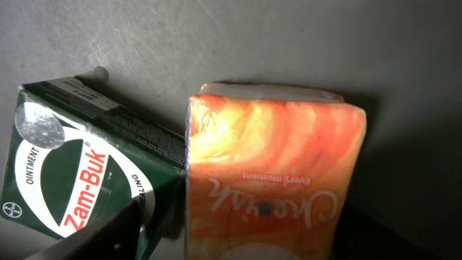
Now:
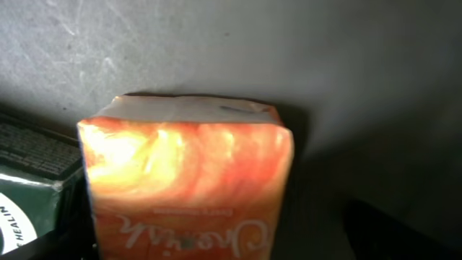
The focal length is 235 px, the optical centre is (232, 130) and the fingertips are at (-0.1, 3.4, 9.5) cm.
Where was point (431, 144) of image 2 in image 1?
out of view
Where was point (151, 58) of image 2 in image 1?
[234, 52]
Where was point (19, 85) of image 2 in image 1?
[127, 77]
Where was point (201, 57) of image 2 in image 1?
[277, 51]
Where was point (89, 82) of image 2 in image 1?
[182, 73]
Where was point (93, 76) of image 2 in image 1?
[186, 68]
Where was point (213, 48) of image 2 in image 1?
[288, 42]
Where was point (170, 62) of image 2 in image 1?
[250, 56]
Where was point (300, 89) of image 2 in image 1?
[367, 80]
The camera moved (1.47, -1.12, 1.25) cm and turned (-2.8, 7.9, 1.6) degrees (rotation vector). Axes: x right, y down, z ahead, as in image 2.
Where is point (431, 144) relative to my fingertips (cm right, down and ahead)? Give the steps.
Same point in image 1: out of view, so can't triangulate
Estimated depth ~ 8.9 cm
Right of the camera = (x - centre x) * depth / focal length = (431 - 232) * 8.9 / 235 = 7.5 cm
Down from the camera = (y - centre y) * depth / focal length = (144 - 130) * 8.9 / 235 = 0.5 cm
Offset = (right, down, depth) - fingertips = (7.5, 0.5, 8.9) - (-0.1, 3.4, 9.5) = (7.6, -2.9, -0.6) cm
Would closing now pinch that exact spot? no
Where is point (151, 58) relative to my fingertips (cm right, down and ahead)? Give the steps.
Same point in image 1: (234, 52)
Lens distortion: small
Without the rotation = (234, 52) rotated by (2.8, -7.9, -1.6) degrees = (199, 39)
Disparity in x = 199 - 151 = 48 px
Pixels from centre = 199 - 232 = -33 px
Depth = (focal length * move right - pixels from centre * move ahead) / disparity = (235 * 1.47 - (-33) * 1.25) / 48 = (345.45 - (-41.25)) / 48 = 386.7 / 48 = 8.1 cm
Right of the camera = (x - centre x) * depth / focal length = (151 - 232) * 8.1 / 235 = -2.8 cm
Down from the camera = (y - centre y) * depth / focal length = (58 - 130) * 8.1 / 235 = -2.5 cm
Offset = (right, down, depth) - fingertips = (-2.8, -2.5, 8.1) - (-0.1, 3.4, 9.5) = (-2.7, -5.9, -1.4) cm
Would closing now pinch that exact spot? no
